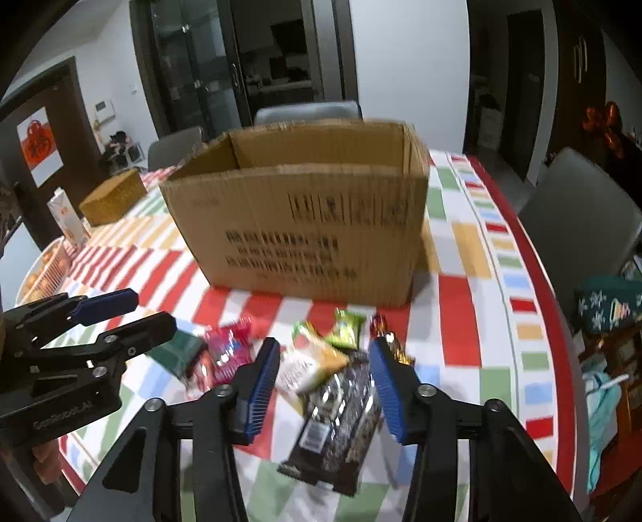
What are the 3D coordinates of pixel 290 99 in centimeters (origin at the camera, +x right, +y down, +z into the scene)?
(-46.4, -240.8, 271.6)

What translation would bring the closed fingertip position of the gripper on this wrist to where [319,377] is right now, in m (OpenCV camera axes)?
(-0.006, 0.044, 0.058)

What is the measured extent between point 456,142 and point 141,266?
4.857ft

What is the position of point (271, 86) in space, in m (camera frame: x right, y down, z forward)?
(-0.719, -2.578, 2.575)

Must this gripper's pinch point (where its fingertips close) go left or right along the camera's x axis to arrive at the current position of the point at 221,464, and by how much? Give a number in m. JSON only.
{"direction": "left", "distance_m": 0.027}

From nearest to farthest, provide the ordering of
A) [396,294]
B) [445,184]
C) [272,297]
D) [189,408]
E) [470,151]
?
[189,408] < [396,294] < [272,297] < [445,184] < [470,151]

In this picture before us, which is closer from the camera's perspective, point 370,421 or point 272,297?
point 370,421

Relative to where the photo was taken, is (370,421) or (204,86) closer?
(370,421)

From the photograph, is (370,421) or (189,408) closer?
(189,408)

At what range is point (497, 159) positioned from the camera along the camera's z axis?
7.418 feet

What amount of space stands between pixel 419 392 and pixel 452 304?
0.200 meters

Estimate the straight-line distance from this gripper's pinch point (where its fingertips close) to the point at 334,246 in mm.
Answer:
88

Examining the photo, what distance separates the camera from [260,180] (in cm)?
15.9

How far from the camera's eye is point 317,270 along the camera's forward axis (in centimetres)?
22.1

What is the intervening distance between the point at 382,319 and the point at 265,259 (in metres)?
0.122

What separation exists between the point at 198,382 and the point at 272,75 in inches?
157.77

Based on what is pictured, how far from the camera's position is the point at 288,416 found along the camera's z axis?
0.186 metres

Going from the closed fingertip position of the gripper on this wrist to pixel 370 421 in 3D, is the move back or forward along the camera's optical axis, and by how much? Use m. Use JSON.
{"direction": "forward", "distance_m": 0.036}

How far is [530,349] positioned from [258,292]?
0.315 meters

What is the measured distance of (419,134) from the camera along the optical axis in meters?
1.127

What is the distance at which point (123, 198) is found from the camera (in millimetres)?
510

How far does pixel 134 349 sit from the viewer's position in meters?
0.098

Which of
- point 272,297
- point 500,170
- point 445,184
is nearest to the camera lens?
point 272,297

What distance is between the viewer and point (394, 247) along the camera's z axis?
180 mm

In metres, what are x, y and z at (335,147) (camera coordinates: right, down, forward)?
(0.013, -0.153, 0.265)

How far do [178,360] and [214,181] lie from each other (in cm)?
17.6

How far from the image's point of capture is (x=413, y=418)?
6.5cm
